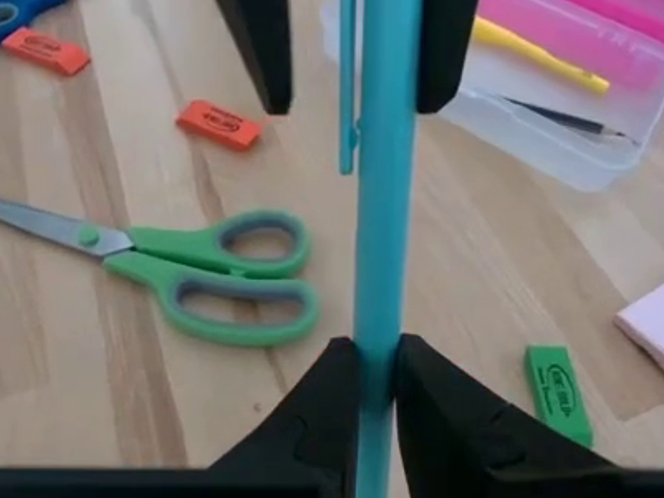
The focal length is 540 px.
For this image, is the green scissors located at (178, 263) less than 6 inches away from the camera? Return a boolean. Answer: false
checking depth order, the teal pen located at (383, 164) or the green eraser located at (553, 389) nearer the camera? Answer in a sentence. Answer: The teal pen sits closer.
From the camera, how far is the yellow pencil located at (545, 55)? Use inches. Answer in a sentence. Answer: That's 15.2 inches.
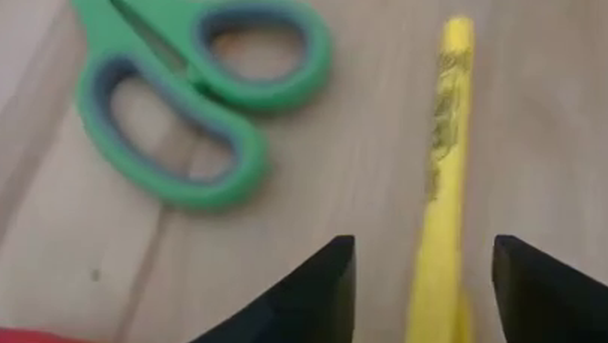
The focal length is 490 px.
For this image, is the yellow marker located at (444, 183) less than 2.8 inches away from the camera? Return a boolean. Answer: false
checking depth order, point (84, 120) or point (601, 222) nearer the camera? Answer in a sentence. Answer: Point (601, 222) sits closer.
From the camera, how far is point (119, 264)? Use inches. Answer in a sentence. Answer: That's 5.6 inches.
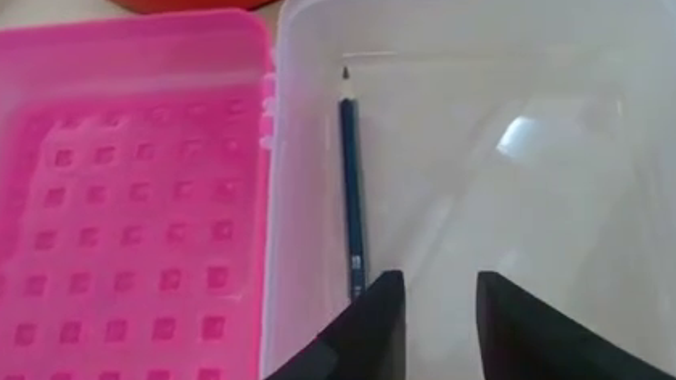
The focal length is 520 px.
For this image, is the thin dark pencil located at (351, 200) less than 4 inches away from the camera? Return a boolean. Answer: false
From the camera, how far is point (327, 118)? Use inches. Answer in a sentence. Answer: That's 7.6 inches.
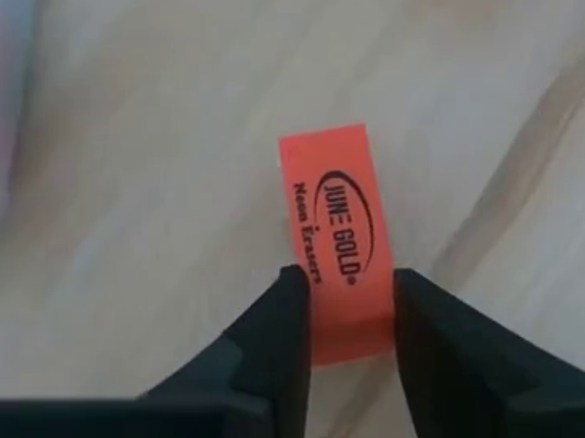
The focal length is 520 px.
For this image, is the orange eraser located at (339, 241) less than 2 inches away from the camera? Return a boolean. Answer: false
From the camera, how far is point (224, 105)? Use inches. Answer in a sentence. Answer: That's 5.6 inches.
